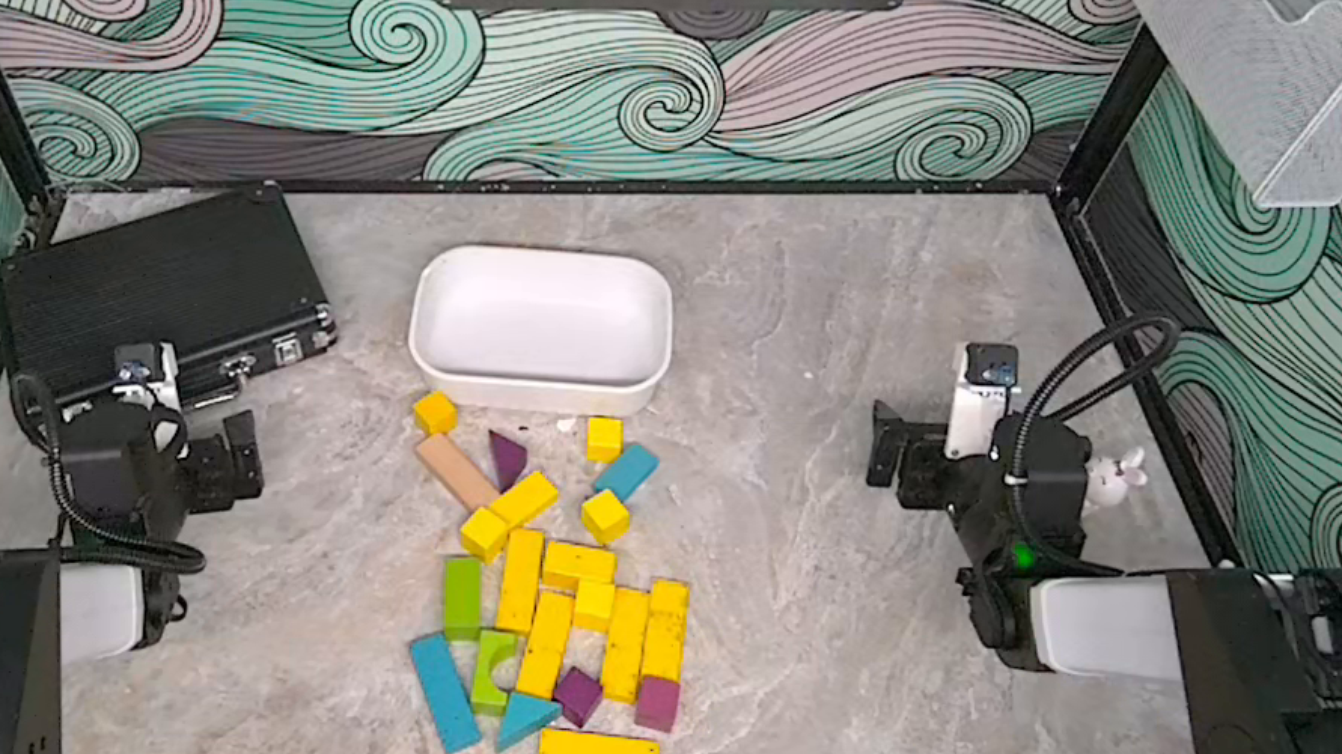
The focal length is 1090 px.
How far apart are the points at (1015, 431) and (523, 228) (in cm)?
58.8
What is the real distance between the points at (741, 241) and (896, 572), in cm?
39.6
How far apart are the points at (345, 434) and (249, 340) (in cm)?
12.6
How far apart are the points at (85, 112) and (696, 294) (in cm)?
69.4
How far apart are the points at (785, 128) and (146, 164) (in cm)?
72.6
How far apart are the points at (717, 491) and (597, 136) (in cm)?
43.7
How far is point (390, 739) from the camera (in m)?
0.851
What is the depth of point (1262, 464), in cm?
98.3
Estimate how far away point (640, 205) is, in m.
1.232
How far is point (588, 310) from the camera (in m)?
1.128
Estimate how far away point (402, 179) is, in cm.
127.6
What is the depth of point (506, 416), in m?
1.039
